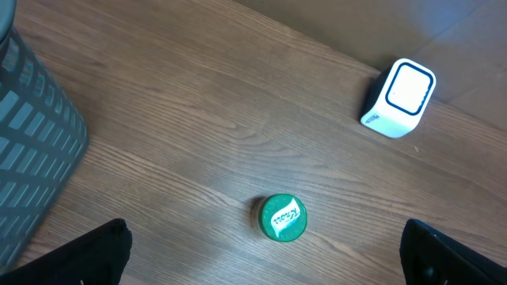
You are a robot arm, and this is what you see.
If a hand at the photo's centre reaches for the grey ribbed bin @ column 43, row 127, does it go right or left? left
In standard image coordinates, is the x value of the grey ribbed bin @ column 43, row 127 greater than half the image width? no
